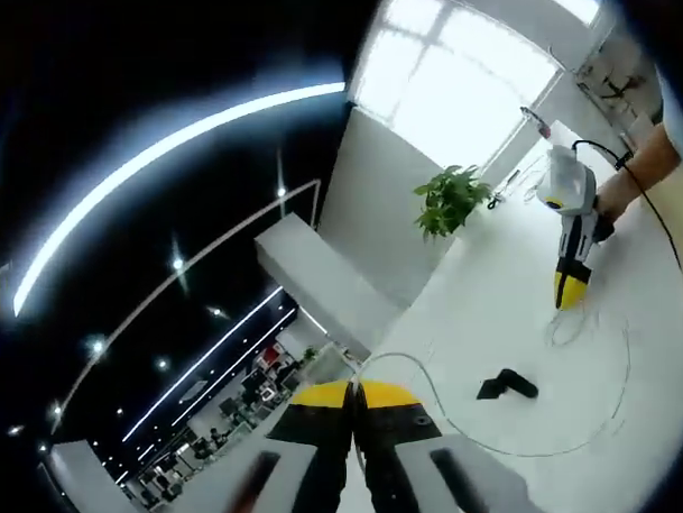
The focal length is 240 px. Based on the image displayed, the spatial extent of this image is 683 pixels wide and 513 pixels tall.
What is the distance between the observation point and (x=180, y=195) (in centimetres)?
194.3

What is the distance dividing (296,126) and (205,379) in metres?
5.277

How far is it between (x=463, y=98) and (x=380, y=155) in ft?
4.233

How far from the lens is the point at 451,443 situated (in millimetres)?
47

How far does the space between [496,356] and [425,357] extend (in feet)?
0.913

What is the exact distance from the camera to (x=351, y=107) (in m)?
2.575

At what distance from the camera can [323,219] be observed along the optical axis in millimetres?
4455

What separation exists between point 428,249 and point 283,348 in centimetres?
338.7

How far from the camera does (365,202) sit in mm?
3413

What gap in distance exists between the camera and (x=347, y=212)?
383.7cm

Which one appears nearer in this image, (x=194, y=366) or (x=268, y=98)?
(x=268, y=98)

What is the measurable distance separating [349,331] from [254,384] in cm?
311.9

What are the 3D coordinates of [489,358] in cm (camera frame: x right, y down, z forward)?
(25.0, 16.9, 31.8)

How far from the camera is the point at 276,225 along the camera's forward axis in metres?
3.189

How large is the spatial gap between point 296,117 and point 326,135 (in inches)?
25.37

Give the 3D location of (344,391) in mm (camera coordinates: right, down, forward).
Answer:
(1, 61, 96)

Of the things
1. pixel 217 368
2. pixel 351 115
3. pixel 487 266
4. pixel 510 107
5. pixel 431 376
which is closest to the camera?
pixel 431 376

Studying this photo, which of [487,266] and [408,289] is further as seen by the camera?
[408,289]

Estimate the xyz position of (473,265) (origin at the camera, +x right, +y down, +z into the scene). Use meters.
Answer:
(0.509, 0.028, 0.815)

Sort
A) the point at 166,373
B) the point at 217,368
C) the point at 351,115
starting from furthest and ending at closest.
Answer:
1. the point at 217,368
2. the point at 166,373
3. the point at 351,115

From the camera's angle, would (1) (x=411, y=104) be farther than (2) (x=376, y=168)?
No

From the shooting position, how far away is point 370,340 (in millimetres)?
2703

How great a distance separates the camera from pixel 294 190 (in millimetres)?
3242
